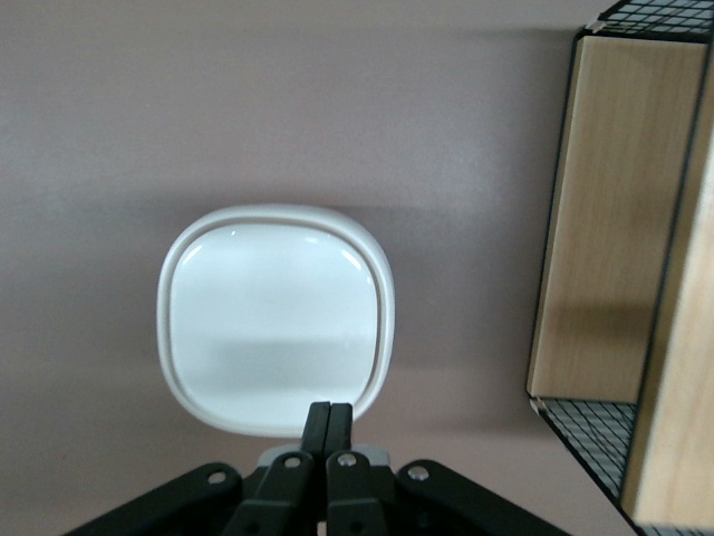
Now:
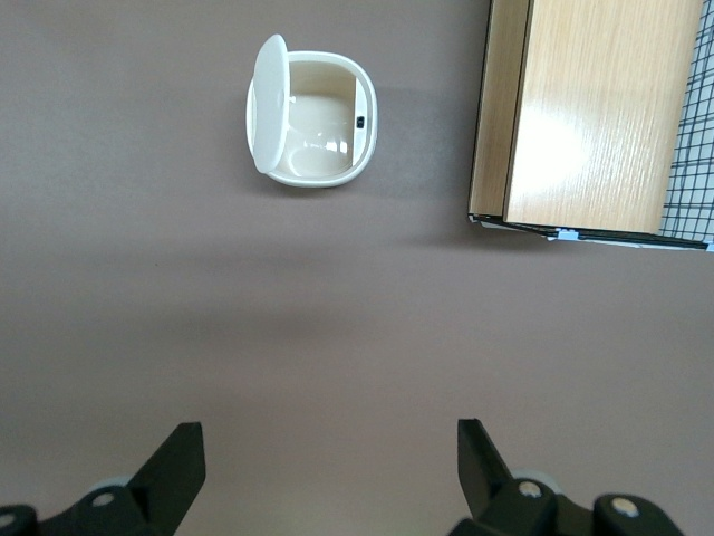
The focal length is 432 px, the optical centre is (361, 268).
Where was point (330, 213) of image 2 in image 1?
hidden
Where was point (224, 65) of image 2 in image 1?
[154, 175]
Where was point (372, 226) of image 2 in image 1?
[381, 406]
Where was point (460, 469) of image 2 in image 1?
on the gripper
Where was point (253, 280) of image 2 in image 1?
hidden
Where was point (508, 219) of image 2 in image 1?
[636, 520]
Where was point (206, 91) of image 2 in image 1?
[128, 214]
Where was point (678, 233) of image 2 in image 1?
out of view
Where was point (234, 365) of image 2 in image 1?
out of view
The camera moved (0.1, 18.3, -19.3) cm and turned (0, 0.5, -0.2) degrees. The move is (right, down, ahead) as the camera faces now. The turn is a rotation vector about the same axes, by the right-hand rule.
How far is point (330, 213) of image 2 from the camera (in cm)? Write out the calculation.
Match in image 1: hidden, so can't triangulate
Depth ≈ 57.9 cm
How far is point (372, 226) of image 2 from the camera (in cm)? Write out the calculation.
Match in image 1: (381, 406)
Lens distortion: small
Corrected for the turn = (381, 406) rotated by (0, -0.5, 0.2) degrees = (377, 406)
Disparity in y = 406 - 226 = 180 px
Pixels from centre = 406 - 268 = 138 px
Depth = (focal length · move down - pixels from centre · move ahead) / disparity = (432 · 18.3 - 138 · (-19.3)) / 180 = (7905.6 - (-2663.4)) / 180 = 10569 / 180 = 58.7 cm
